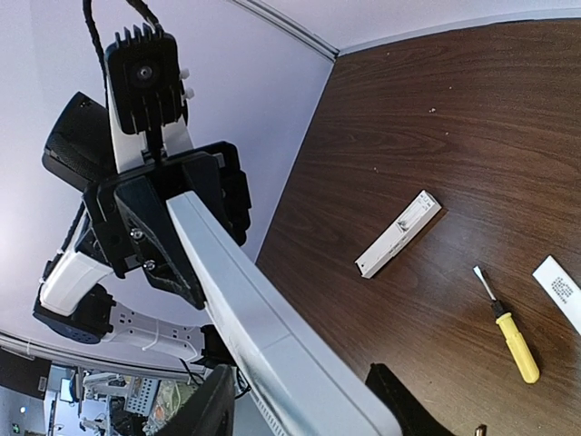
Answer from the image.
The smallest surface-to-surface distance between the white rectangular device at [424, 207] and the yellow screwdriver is 5 in.
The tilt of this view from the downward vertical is 58°.
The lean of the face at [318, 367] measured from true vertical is 38°.
